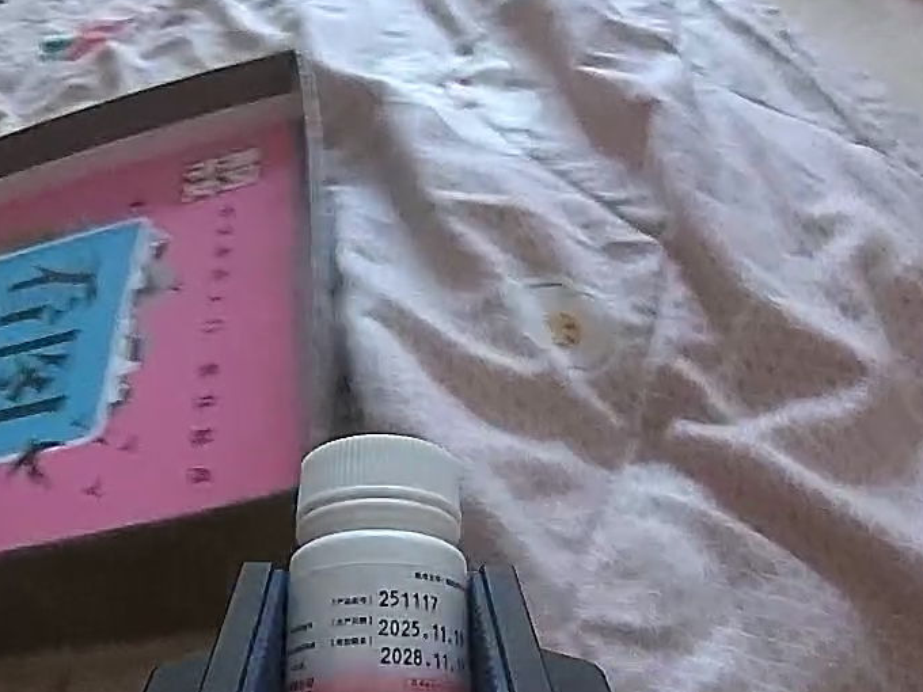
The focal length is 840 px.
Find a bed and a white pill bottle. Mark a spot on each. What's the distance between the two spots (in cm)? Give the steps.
Bed: at (805, 392), depth ≈ 18.7 cm
White pill bottle: at (375, 597), depth ≈ 10.4 cm
Offset across the image ≈ 10.7 cm
Depth offset = 18.7 − 10.4 = 8.3 cm
Distance = √(offset across the image² + depth offset²) = √(10.7² + 8.3²) = 13.5 cm
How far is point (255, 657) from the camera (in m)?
0.095
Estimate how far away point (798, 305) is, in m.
0.199
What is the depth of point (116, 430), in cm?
21.8
